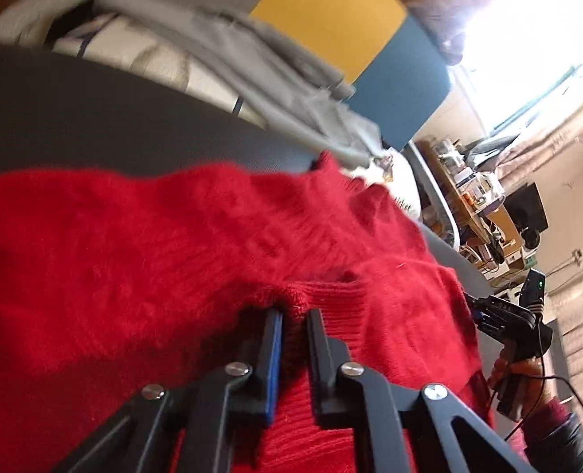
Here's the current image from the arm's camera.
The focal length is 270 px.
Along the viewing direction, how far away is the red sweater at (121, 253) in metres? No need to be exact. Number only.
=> 0.11
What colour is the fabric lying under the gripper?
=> Red
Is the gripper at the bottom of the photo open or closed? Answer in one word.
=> Closed
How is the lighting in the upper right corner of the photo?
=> It is very bright and washed out there.
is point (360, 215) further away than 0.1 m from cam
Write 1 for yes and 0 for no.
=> 1
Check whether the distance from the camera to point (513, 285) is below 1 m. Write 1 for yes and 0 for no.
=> 0
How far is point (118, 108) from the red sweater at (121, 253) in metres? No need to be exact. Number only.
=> 0.14
